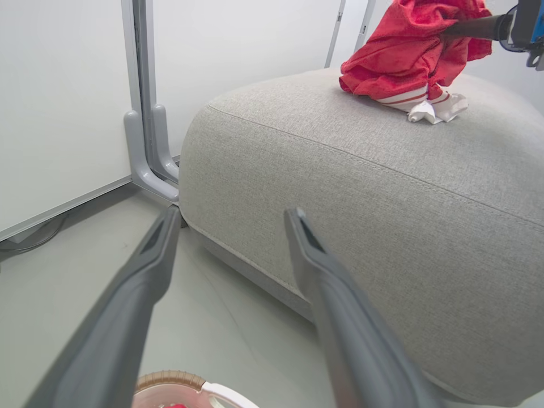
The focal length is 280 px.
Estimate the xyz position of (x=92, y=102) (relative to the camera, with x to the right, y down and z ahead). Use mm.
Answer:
(-360, -206, 508)

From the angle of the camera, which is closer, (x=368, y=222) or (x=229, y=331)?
(x=368, y=222)

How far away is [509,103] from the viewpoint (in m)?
0.533

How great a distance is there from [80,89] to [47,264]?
1.170 feet

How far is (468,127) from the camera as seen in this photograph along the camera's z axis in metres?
0.358

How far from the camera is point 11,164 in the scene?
423mm

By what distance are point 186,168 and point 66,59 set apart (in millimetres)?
298

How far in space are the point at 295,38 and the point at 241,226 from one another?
0.961m

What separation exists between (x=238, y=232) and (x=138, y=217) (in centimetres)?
36.3

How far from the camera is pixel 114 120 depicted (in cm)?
56.9

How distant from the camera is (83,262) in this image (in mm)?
528

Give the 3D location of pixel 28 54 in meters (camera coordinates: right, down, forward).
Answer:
(-0.391, -0.242, 0.382)

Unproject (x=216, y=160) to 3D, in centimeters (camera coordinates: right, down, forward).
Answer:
(-8.1, -6.4, 39.8)

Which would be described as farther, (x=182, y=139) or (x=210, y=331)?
(x=182, y=139)

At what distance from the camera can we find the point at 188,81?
2.329ft

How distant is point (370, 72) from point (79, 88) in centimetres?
51.0

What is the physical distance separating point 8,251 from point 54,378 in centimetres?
68.6

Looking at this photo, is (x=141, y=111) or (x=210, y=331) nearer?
(x=210, y=331)

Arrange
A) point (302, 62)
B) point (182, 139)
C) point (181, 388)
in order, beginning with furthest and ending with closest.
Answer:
point (302, 62)
point (182, 139)
point (181, 388)

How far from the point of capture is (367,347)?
0.058 metres

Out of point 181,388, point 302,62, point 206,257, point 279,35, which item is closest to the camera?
point 181,388

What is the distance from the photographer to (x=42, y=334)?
404 mm

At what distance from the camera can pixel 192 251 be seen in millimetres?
604
